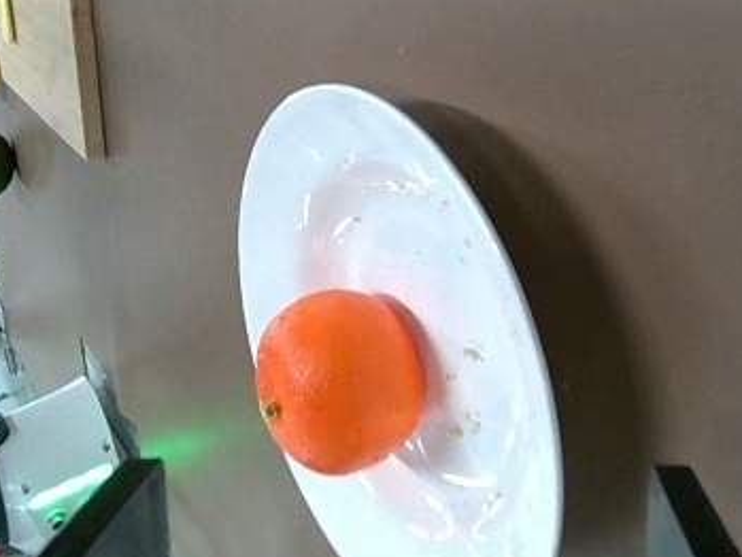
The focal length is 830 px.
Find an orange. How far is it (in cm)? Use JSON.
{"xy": [339, 362], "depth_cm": 31.6}
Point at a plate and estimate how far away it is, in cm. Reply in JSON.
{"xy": [447, 530], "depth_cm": 33.0}
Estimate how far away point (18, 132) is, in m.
0.995
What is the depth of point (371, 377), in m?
0.319
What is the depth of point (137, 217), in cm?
65.4
